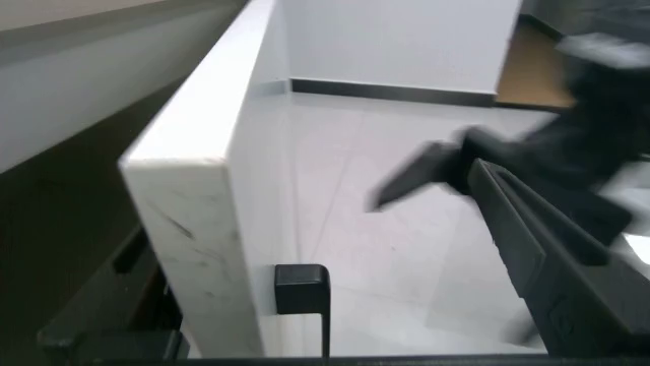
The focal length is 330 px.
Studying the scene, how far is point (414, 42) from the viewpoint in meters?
1.342

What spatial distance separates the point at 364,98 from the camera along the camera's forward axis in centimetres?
144.7

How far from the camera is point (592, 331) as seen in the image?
70 mm

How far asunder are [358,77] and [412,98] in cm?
25.3

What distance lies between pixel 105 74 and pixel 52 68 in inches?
1.64

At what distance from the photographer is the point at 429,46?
134.8 cm

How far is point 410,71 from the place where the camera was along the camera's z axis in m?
1.402

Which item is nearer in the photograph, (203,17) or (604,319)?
(604,319)

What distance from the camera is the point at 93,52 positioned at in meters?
0.206

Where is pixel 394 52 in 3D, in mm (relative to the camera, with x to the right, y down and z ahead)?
(295, -559, 1363)

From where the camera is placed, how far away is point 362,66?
4.547 ft

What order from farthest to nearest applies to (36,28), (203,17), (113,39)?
1. (203,17)
2. (113,39)
3. (36,28)

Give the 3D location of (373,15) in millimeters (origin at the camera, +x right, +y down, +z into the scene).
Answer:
(196, -674, 1291)

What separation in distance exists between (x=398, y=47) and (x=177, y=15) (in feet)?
4.053

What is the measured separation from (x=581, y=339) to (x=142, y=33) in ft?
0.978

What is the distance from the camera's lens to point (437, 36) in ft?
4.345

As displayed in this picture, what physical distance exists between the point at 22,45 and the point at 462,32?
1.458 m

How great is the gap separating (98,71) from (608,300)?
0.272m

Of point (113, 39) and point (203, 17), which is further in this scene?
point (203, 17)

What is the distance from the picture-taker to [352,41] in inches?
52.32

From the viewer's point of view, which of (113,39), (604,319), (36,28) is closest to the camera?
(604,319)

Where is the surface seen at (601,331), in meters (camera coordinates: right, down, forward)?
(0.058, 0.030, 0.067)
